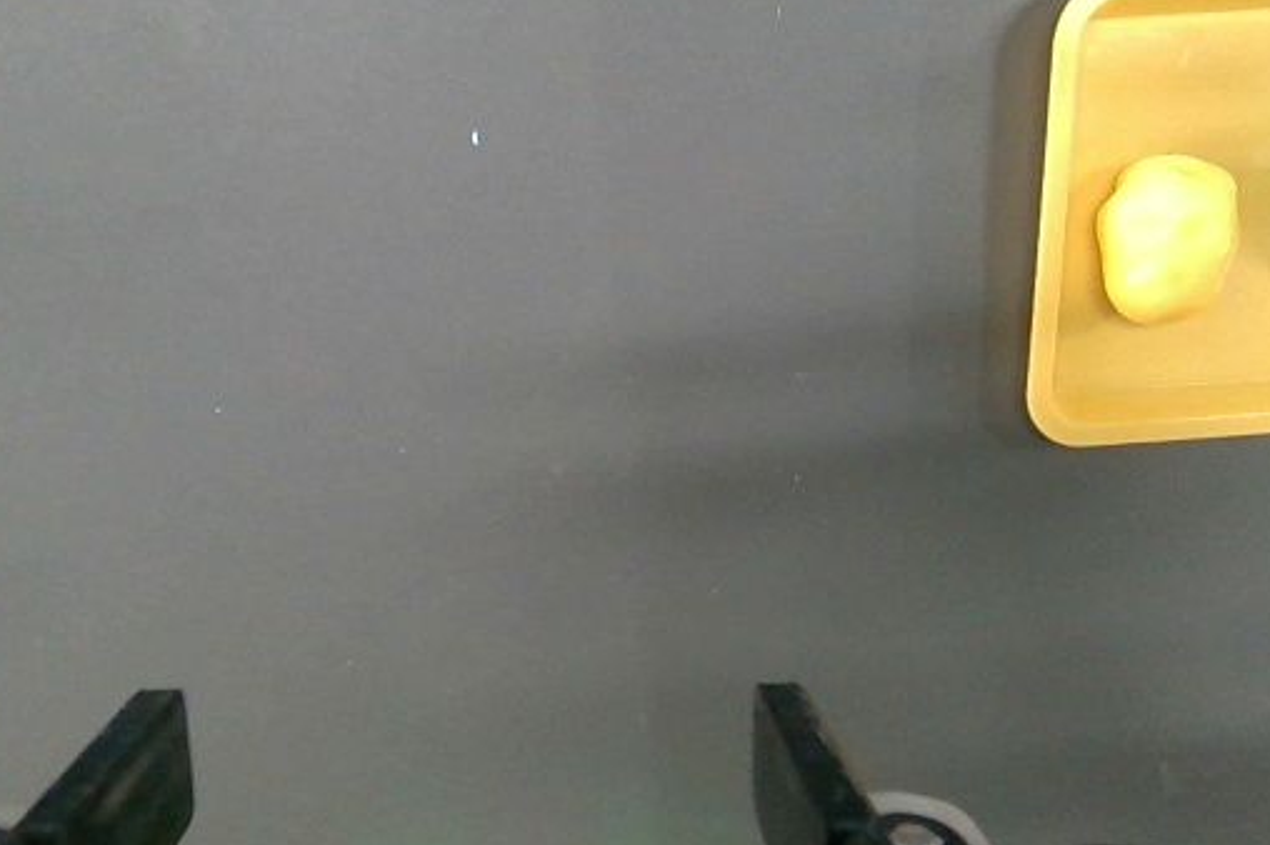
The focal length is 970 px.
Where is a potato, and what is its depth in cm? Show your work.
Location: (1168, 238)
Edge pixels: (1167, 156), (1167, 321)
Span in the image = 321 - 156 = 165 px
True span: about 8.9 cm
Depth = focal length * true span / span in the image = 970 * 8.9 / 165 = 52.3 cm
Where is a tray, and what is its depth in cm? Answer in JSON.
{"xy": [1066, 273], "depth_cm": 56.2}
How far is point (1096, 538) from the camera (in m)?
0.61
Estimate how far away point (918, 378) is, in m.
0.58
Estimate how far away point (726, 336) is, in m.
0.57
